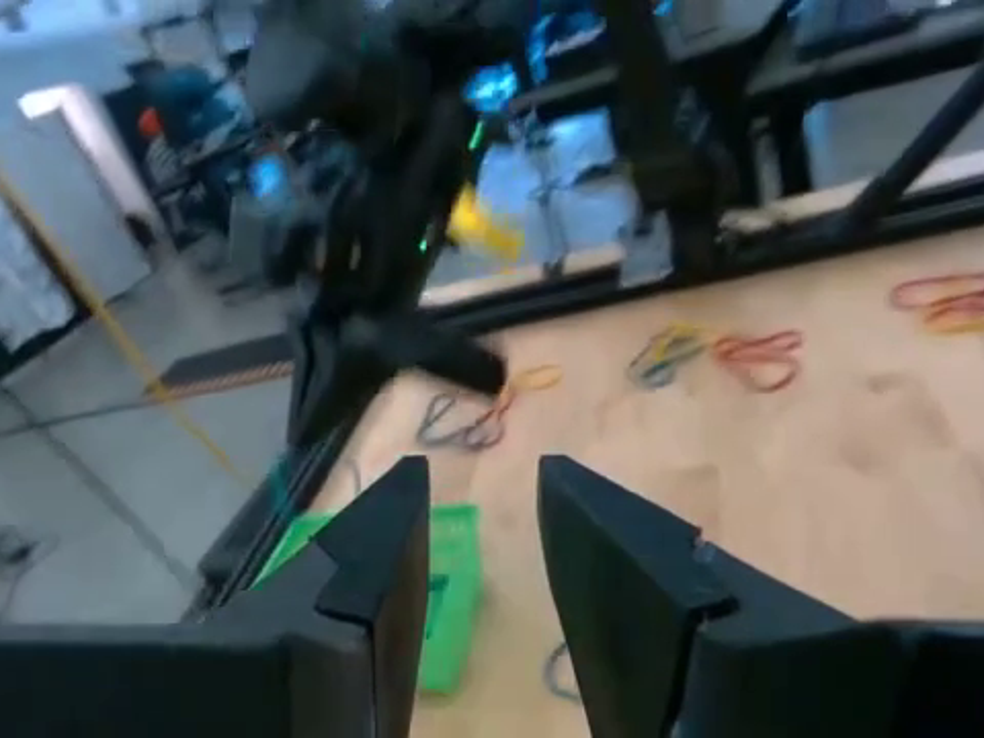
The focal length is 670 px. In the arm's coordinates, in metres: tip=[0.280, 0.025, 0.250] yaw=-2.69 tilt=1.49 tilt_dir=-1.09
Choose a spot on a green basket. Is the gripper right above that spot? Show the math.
Green basket: at (456, 519)
Spot straight below the gripper: below the picture
Error right in the picture ≈ -0.070 m
Error up in the picture ≈ 0.271 m
Picture right, in the arm's axes = (cos(yaw), sin(yaw)) = (cos(-2.69), sin(-2.69)) = (-0.900, -0.436)
Picture up, in the arm's axes = (-sin(yaw), cos(yaw)) = (0.436, -0.900)
Move = error right × picture right + error up × picture up = -0.070 × (-0.900, -0.436) + 0.271 × (0.436, -0.900) = (0.181, -0.213) m
New position = tip + move = (0.280, 0.025) + (0.181, -0.213) = (0.461, -0.188) m
Distance to move = √(0.181² + (-0.213)²) = 0.280 m
Lined up (within 0.02 m)? 0.280 ≥ 0.02, so no
